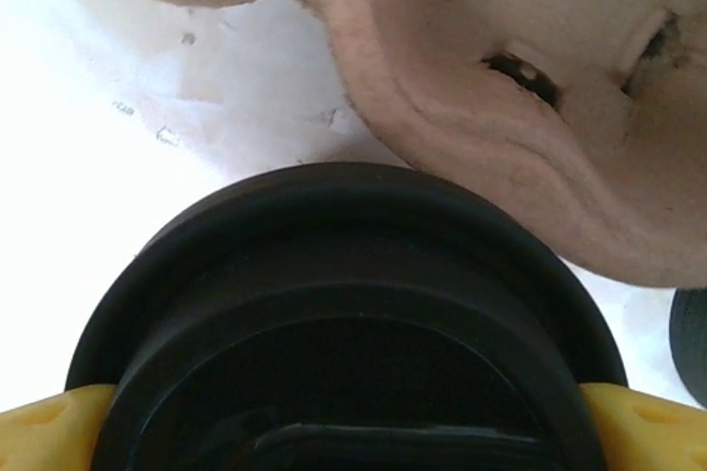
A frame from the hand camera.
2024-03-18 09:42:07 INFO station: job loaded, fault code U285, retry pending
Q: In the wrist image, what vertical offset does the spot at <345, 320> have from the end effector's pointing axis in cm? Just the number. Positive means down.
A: -2.3
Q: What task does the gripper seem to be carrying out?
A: It seems to be gripping a round black object, perhaps to pick it up or put it down.
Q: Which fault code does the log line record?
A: The log line records fault code U285.
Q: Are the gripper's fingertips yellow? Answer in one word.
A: Yes
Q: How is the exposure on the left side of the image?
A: The pale surface on the left is overexposed and washed out to white.
